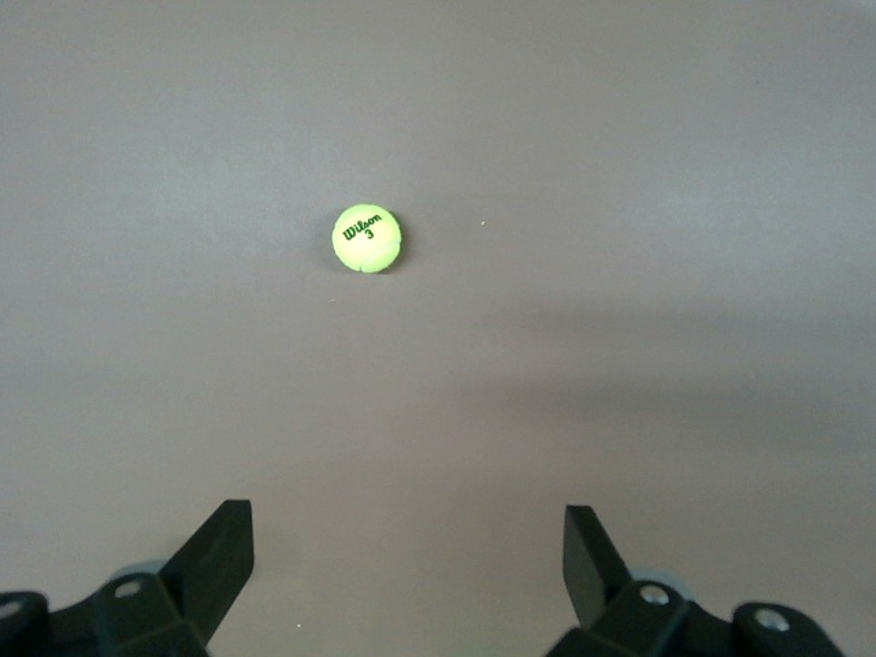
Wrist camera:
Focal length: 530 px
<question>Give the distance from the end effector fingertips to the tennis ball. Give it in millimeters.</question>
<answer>approximately 388 millimeters</answer>
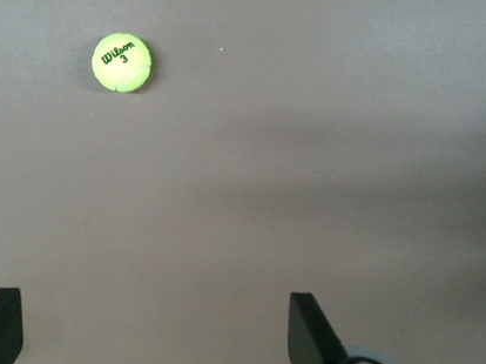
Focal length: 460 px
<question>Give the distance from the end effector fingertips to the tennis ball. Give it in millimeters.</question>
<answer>approximately 386 millimeters</answer>
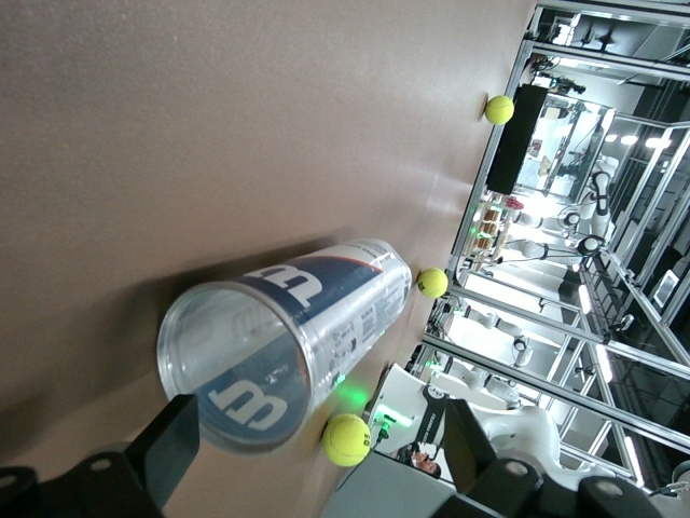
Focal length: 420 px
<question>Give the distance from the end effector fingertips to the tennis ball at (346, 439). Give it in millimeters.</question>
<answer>approximately 420 millimeters</answer>
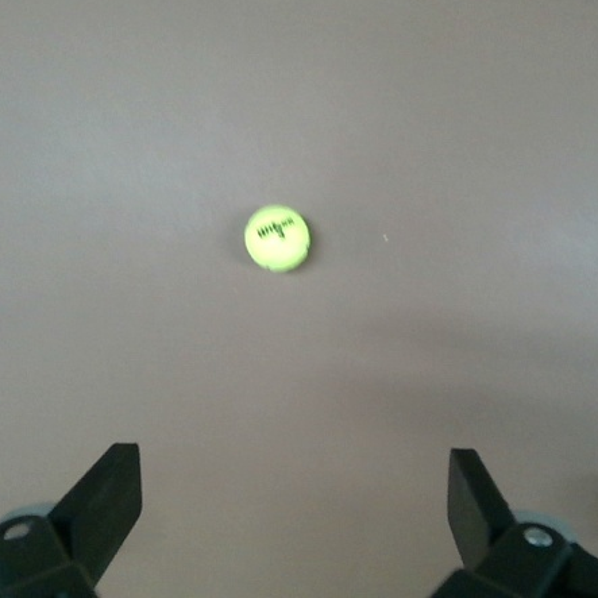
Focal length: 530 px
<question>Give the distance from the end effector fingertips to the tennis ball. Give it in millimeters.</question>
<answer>approximately 397 millimeters</answer>
